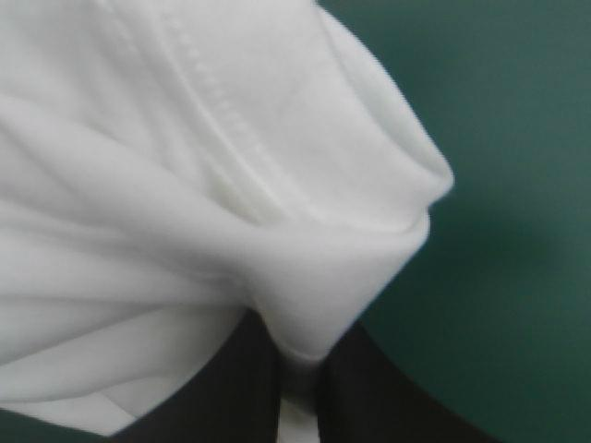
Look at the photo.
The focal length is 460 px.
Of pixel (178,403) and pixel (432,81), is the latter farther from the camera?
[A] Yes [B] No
[A] Yes
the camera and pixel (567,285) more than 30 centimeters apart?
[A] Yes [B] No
[B] No
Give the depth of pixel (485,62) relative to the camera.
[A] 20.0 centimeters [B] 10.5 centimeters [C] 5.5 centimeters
[B] 10.5 centimeters
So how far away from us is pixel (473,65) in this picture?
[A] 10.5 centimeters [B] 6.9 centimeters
[A] 10.5 centimeters
